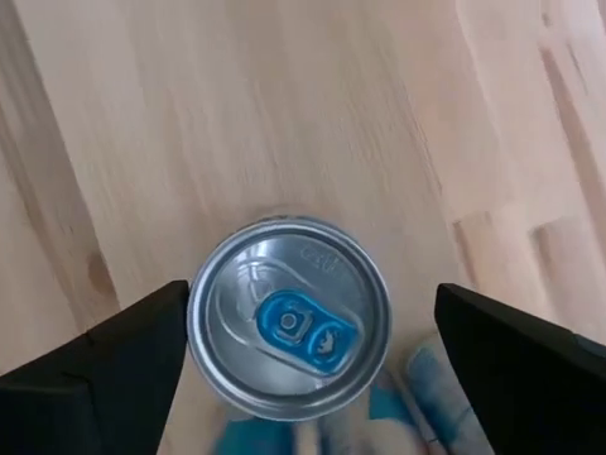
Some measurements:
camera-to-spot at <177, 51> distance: 22.8 cm
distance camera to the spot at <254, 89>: 23.1 cm
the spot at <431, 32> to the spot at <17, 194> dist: 30.4 cm
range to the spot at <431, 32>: 27.4 cm
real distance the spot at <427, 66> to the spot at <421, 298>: 15.4 cm
